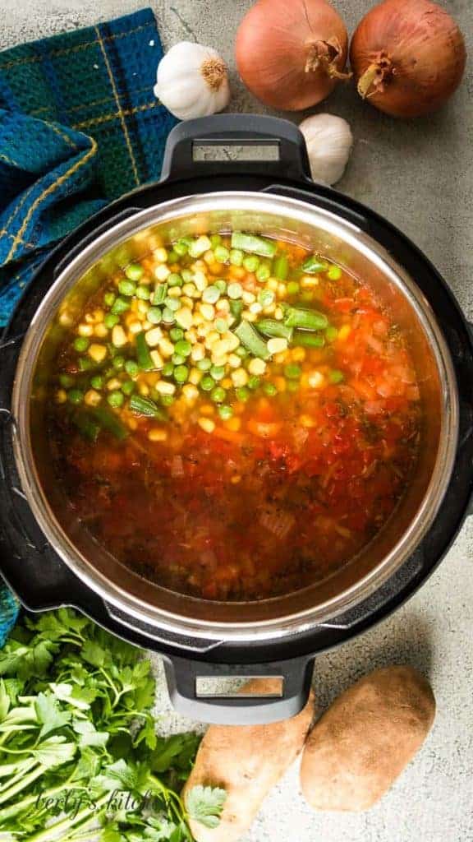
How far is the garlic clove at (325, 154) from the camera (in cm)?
79.4
